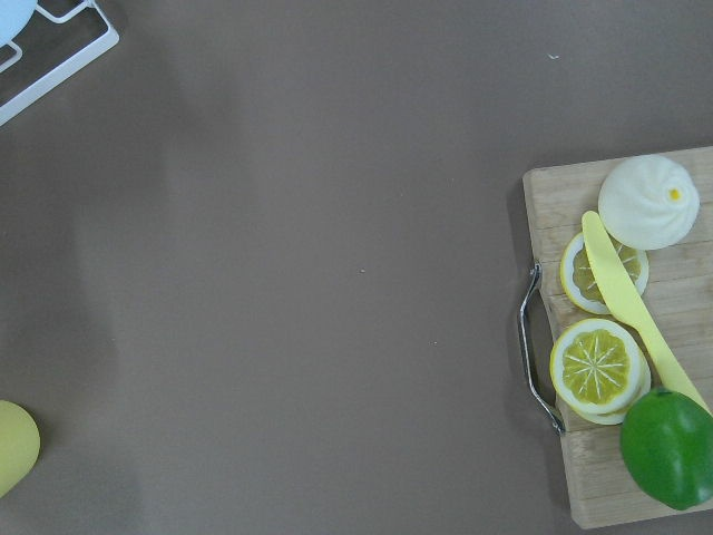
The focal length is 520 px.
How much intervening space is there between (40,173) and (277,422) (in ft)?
0.762

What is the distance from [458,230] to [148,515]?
281mm

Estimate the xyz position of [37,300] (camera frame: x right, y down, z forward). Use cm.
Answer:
(-21.4, 2.0, 34.5)

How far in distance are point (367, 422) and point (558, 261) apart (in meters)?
0.166

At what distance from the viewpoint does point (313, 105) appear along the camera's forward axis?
0.356 m

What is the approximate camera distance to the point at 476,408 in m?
0.351

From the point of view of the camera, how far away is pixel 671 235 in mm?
312

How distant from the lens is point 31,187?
348 mm

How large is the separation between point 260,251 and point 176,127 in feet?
0.334

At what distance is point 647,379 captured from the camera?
33.0 cm

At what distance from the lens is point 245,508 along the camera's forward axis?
0.344 m

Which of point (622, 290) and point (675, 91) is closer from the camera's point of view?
point (622, 290)

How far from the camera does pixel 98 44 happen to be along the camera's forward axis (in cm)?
34.7

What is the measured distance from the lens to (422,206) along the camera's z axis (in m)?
0.356

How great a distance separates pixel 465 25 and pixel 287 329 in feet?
0.800

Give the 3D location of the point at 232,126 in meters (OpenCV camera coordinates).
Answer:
(-0.085, -0.098, 0.354)

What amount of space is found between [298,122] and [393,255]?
11.3 centimetres

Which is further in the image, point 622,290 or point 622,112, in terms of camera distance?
point 622,112

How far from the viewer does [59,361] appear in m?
0.344

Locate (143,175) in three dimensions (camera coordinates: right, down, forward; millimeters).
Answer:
(-145, -64, 351)
